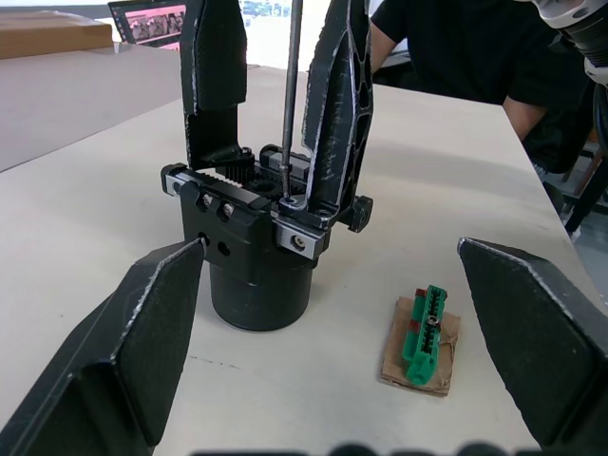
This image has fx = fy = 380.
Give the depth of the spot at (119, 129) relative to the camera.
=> That's 13 inches.
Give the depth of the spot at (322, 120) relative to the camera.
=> That's 4 inches.
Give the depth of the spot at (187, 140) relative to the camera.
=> That's 6 inches.
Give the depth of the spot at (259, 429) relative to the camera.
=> That's 5 inches.
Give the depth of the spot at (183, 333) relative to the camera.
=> That's 3 inches.
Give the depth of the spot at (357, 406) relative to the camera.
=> That's 6 inches.
